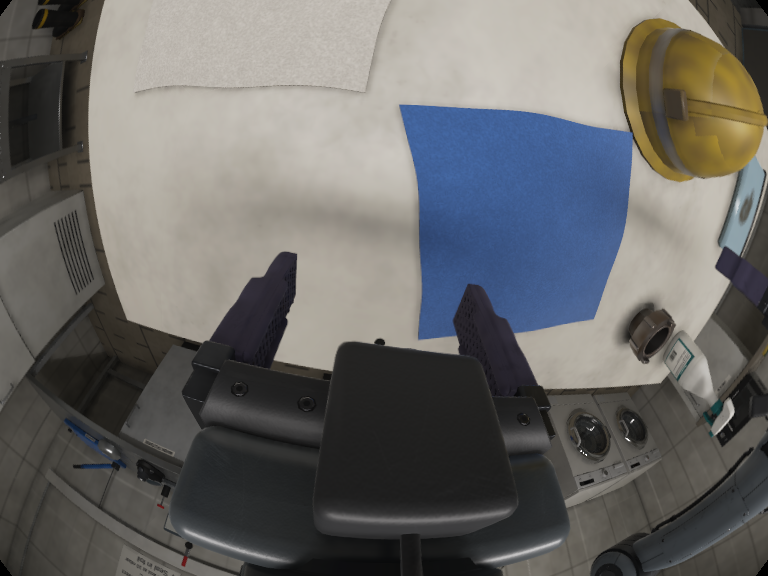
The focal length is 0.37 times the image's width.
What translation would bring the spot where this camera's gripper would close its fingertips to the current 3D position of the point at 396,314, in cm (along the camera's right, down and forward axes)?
(1.9, 3.5, 22.1)

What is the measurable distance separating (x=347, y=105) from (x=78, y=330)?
2.861 m

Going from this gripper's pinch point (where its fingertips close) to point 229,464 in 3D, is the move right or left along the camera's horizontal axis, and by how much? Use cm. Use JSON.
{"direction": "left", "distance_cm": 3.0}

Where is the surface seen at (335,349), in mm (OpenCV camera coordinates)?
(-73, 93, 416)

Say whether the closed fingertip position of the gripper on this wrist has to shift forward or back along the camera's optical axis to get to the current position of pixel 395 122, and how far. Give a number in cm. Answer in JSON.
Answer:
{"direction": "forward", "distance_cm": 9.1}

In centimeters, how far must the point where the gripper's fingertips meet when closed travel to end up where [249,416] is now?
11.0

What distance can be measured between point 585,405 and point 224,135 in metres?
2.651

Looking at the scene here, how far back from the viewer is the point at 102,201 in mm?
271

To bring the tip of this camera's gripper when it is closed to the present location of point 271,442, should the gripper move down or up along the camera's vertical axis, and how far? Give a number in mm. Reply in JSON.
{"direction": "down", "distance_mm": 34}

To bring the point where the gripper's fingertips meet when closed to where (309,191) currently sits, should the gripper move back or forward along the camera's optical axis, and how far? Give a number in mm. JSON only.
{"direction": "forward", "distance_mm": 130}

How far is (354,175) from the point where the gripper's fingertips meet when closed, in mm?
172

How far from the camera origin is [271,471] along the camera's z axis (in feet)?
0.153

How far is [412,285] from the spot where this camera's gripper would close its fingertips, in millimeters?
199

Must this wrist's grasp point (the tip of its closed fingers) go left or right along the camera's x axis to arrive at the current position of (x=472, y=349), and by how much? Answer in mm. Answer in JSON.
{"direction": "right", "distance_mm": 46}

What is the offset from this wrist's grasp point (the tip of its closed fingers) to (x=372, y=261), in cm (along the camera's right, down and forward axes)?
(-1.2, -3.2, 17.7)

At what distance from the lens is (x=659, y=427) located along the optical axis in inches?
62.55

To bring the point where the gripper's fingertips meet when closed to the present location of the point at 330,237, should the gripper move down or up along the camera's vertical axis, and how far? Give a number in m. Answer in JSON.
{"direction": "up", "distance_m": 0.059}

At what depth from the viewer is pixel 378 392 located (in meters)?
0.046

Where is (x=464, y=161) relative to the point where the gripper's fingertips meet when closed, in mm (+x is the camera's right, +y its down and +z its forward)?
(85, -131, 107)

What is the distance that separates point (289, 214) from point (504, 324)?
26.1 cm
